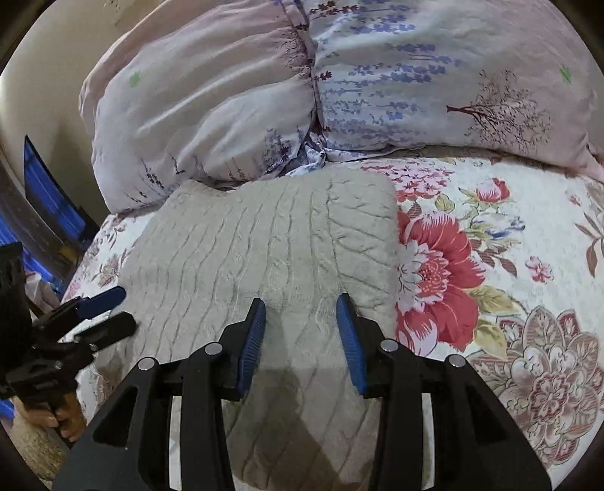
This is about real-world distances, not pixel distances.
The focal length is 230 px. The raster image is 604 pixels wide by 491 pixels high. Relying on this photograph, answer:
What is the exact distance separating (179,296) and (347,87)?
24.6cm

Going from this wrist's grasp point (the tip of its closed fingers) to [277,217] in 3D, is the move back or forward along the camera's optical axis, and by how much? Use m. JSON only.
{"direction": "forward", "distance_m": 0.037}

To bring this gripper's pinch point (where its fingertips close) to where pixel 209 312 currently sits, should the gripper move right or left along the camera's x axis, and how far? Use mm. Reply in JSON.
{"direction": "left", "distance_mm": 57}

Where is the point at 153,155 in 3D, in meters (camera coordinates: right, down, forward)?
(-0.208, -0.127, 0.263)

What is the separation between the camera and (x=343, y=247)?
0.132 meters

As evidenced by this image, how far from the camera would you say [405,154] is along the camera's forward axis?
23.3 centimetres

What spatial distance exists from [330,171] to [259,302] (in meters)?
0.120

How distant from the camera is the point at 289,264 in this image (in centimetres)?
13.6

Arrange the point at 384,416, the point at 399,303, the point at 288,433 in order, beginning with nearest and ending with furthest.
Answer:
the point at 384,416 < the point at 288,433 < the point at 399,303

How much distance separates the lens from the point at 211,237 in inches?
6.84

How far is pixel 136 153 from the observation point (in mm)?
260

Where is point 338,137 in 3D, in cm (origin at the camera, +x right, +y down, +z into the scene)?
(4.3, -12.5, 24.8)

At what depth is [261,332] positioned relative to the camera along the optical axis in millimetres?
106

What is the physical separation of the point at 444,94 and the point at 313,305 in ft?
0.742

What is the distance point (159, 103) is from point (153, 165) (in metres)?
0.097

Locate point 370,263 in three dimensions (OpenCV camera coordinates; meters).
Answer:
(0.037, 0.010, 0.121)

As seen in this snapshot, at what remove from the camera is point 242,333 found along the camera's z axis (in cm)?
8.9

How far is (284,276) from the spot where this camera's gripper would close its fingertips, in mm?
22

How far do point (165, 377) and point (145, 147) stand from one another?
0.315 m

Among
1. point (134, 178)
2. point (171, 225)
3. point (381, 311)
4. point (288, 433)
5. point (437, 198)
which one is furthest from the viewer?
point (134, 178)

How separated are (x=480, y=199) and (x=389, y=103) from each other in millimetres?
129

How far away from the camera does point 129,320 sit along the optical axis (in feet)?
0.418

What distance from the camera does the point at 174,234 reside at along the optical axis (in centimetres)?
19.0

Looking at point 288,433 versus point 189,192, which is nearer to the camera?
point 288,433

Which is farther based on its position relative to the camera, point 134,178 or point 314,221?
point 134,178

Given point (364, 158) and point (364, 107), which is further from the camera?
point (364, 158)

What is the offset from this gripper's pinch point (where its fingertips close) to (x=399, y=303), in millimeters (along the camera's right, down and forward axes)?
(62, 1, 8)
